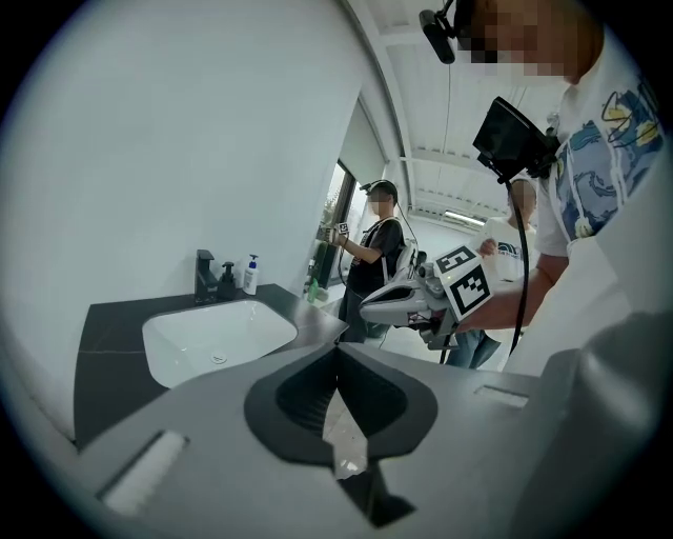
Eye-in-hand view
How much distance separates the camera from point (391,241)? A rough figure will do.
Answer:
Around 4 ft
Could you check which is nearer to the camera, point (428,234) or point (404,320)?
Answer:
Point (404,320)
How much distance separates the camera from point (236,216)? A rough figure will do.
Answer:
Around 2 ft
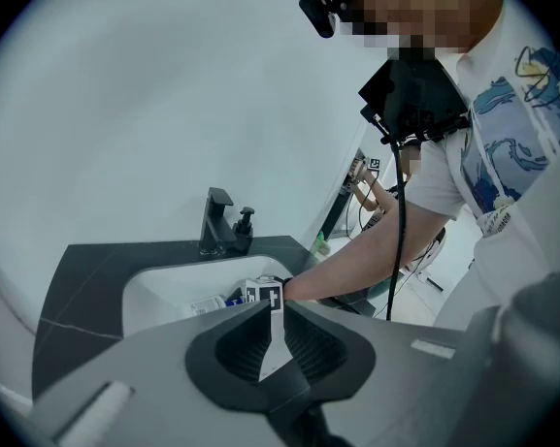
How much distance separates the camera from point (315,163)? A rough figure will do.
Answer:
Around 2 ft
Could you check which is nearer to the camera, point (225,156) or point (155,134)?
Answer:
Point (155,134)
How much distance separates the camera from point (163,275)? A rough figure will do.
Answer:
Around 1 ft
